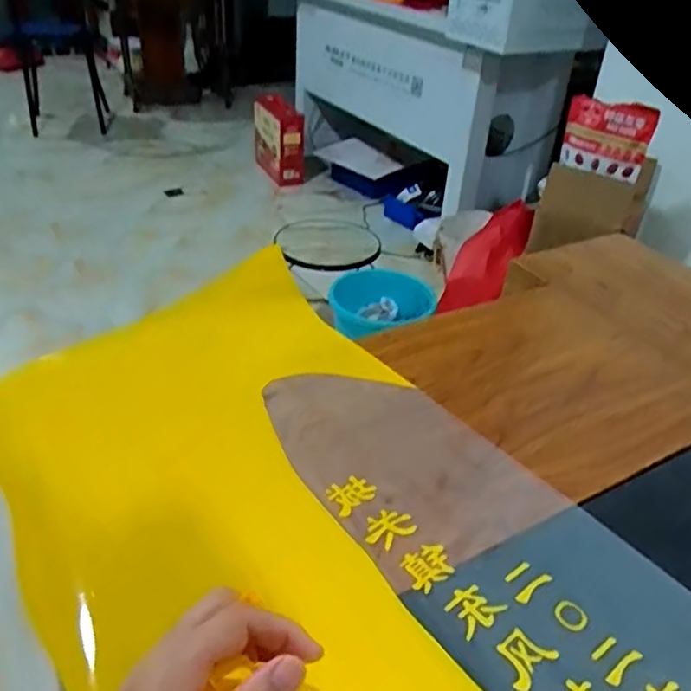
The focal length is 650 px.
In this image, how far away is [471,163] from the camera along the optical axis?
222.6cm

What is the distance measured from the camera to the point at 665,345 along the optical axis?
664 mm

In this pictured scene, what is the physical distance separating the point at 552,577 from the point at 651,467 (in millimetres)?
150

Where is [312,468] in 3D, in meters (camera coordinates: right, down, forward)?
(-0.025, 0.092, 0.486)

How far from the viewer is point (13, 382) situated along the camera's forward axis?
1.839 feet

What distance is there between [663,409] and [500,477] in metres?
0.190

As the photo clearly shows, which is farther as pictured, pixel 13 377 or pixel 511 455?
pixel 13 377

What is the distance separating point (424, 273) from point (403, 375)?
182.5cm

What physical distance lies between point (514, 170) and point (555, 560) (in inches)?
84.69

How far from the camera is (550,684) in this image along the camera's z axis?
363 mm

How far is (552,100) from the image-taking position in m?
2.236

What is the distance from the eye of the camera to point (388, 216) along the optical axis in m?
2.719

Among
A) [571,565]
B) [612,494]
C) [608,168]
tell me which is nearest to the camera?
[571,565]

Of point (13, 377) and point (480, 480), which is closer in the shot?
point (480, 480)

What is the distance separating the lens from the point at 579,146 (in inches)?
58.78

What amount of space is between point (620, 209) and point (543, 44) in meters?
0.688

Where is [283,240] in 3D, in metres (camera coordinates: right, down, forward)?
(-0.170, -0.289, 1.783)

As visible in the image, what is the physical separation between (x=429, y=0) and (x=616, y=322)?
1.988 m

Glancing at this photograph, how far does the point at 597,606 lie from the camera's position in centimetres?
41.0

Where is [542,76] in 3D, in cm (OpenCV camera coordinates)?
(64.4, -87.9, 212.3)

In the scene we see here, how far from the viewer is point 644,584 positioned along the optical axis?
42.9 centimetres

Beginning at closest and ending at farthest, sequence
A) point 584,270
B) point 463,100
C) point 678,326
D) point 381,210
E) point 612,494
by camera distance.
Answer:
point 612,494 < point 678,326 < point 584,270 < point 463,100 < point 381,210

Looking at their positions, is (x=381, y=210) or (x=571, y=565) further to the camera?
(x=381, y=210)
